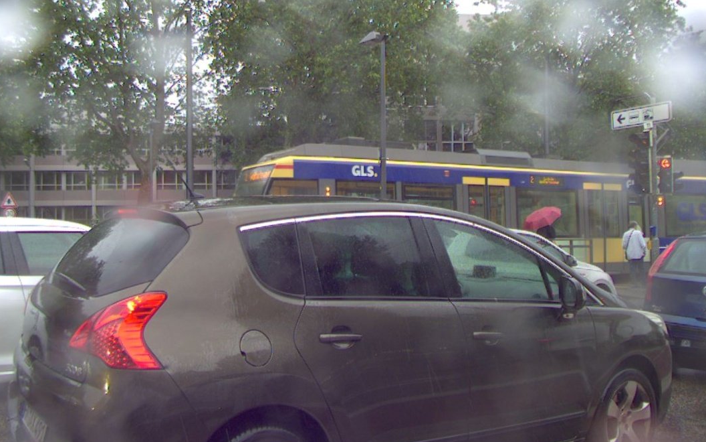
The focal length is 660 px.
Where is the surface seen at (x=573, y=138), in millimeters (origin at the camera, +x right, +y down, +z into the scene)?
(15047, -5525, 48174)

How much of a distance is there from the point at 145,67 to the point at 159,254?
1203 inches

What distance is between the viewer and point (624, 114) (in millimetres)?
17446

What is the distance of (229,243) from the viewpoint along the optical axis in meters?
2.80

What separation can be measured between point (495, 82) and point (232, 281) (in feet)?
156

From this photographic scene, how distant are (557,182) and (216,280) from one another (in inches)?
668

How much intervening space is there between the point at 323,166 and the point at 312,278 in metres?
11.7

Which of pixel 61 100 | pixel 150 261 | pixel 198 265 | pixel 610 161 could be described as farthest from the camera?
pixel 61 100

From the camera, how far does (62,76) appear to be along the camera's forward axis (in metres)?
34.9

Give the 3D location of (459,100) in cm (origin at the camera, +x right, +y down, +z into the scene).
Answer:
(792, -886, 5160)

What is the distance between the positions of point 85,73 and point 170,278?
102ft

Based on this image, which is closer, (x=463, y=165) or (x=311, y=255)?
(x=311, y=255)

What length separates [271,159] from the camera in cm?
1408

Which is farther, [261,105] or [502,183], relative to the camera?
[261,105]

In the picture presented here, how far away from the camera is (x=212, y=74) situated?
42.1 metres

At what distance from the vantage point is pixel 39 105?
34492 mm

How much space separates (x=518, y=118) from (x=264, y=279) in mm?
43082

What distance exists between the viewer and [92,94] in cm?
3528

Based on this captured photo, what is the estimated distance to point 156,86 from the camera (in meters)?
35.1

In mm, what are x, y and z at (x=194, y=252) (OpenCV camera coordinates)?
(-670, 128, 2706)

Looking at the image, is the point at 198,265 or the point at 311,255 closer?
the point at 198,265

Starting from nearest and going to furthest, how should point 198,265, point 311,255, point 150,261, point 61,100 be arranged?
point 150,261 < point 198,265 < point 311,255 < point 61,100

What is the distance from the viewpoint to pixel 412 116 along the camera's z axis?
5008cm
